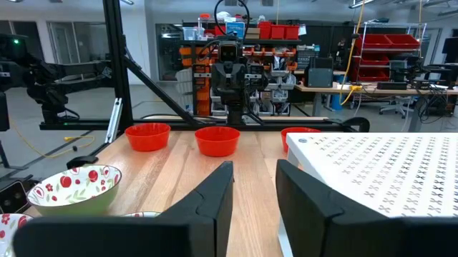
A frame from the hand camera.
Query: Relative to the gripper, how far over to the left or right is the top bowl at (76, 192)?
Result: left 27.7 centimetres
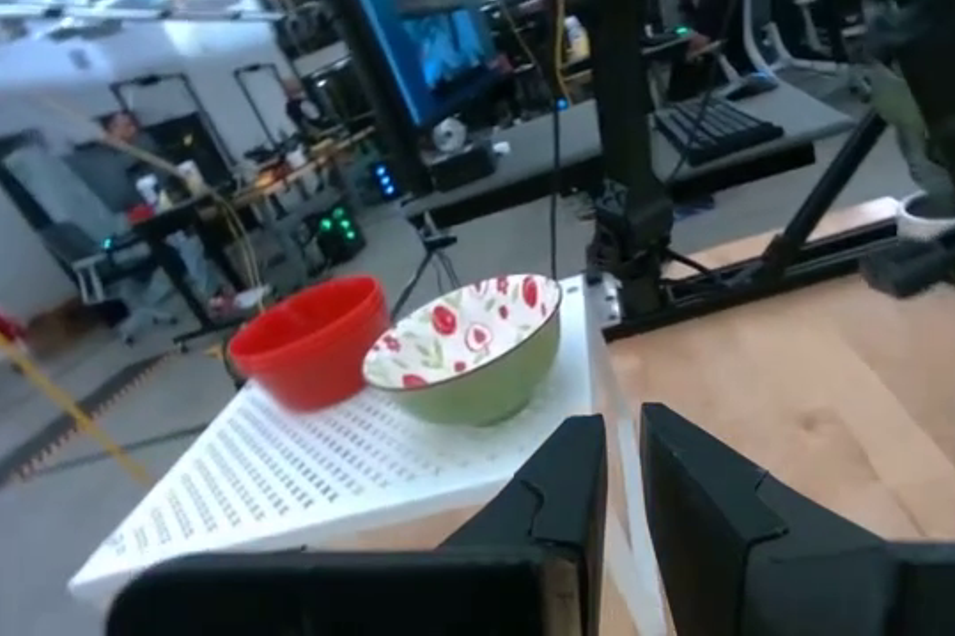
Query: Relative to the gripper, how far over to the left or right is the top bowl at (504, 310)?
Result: left 4.9 centimetres
